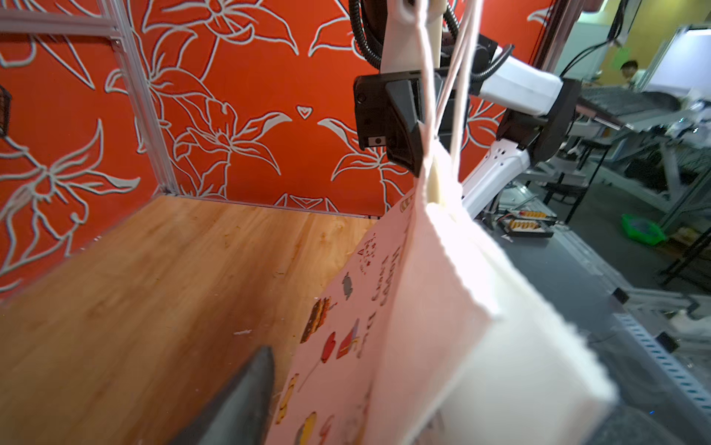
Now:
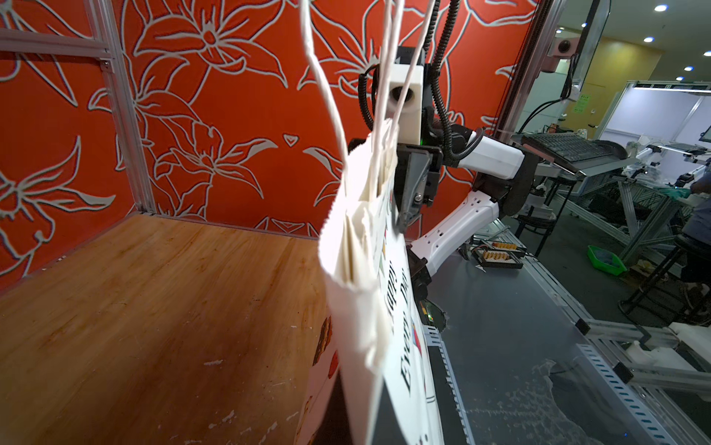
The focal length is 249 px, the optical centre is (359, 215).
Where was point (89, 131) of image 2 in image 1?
[109, 113]
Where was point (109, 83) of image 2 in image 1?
[122, 64]
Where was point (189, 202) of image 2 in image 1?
[209, 182]
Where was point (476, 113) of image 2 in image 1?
hidden
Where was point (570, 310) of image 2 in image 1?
[606, 279]
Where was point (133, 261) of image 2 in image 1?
[162, 240]
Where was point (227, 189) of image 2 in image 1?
[245, 167]
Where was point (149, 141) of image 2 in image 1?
[166, 122]
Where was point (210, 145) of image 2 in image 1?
[224, 122]
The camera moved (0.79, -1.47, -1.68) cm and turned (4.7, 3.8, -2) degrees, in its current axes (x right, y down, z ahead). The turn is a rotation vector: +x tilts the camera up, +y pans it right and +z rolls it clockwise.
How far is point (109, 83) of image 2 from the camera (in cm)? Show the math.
Match in image 1: (122, 64)
Lens distortion: small, but non-square pixels can throw off triangulation
Depth ~ 63.0 cm
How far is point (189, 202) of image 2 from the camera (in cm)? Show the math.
Match in image 1: (209, 182)
Lens distortion: small
Without the rotation = (209, 182) rotated by (-4.7, -3.8, 2) degrees = (188, 196)
Shift in y = 196 - 202 = -6 px, too small to triangulate
Depth ~ 80.7 cm
